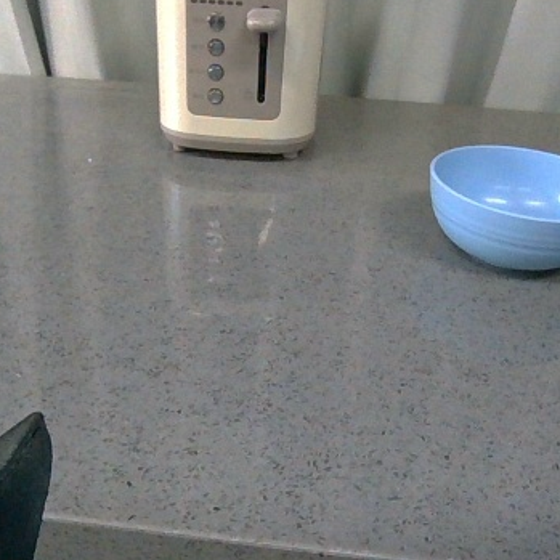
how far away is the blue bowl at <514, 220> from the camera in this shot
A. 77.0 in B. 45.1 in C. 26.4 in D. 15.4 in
D
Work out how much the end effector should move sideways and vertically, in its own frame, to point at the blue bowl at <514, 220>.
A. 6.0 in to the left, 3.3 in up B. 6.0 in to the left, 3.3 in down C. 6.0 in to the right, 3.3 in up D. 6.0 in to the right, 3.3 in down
D
